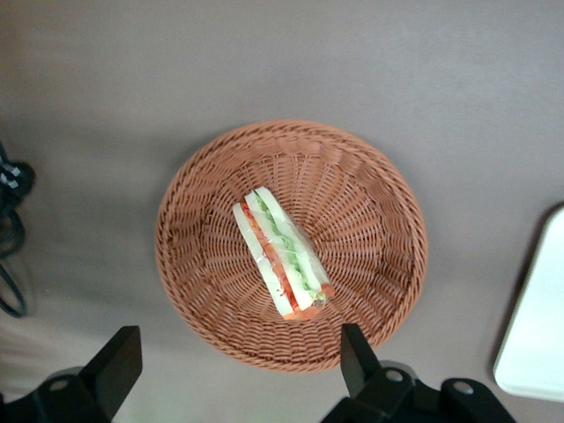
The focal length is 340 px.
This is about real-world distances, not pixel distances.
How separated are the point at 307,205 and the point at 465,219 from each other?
0.184 meters

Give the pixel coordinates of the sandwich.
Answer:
[279, 252]

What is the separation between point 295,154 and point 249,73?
0.099 metres

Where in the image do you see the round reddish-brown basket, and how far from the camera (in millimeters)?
[371,194], 380 millimeters

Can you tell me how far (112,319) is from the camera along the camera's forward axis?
1.593 feet

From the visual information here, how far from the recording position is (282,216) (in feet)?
1.156

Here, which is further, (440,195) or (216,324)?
(216,324)

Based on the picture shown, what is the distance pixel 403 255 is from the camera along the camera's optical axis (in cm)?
37.4

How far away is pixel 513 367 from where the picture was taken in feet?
1.460

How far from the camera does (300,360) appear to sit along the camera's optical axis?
41.1 cm

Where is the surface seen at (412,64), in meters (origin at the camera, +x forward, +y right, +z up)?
(0.348, 0.132, 0.155)

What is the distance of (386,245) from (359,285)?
61 mm

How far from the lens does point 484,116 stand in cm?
35.8

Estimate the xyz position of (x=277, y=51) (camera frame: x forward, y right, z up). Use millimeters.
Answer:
(357, -8, 172)

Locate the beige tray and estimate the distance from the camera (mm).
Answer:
(533, 334), 427 mm

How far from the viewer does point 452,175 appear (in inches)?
14.96

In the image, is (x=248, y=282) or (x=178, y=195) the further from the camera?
(x=248, y=282)

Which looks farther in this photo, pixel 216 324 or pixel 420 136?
pixel 216 324

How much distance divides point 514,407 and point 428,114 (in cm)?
42.2

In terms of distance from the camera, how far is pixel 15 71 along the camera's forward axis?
388 mm
